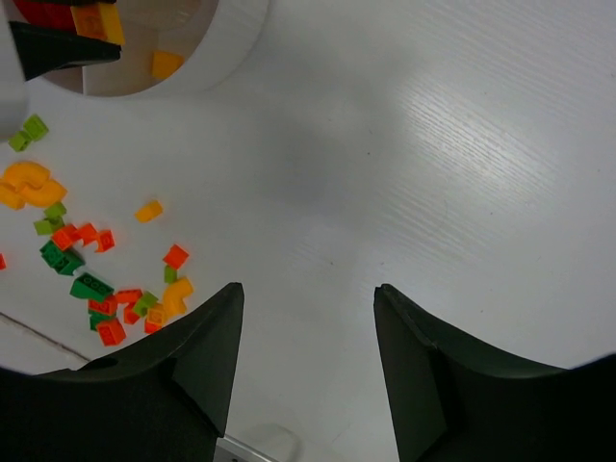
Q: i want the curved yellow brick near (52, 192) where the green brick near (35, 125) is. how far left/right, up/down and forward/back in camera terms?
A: Left by 0.3 cm / up by 5.4 cm / back by 1.7 cm.
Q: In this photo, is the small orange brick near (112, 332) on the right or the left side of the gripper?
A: Left.
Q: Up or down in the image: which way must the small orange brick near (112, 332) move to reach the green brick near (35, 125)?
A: Up.
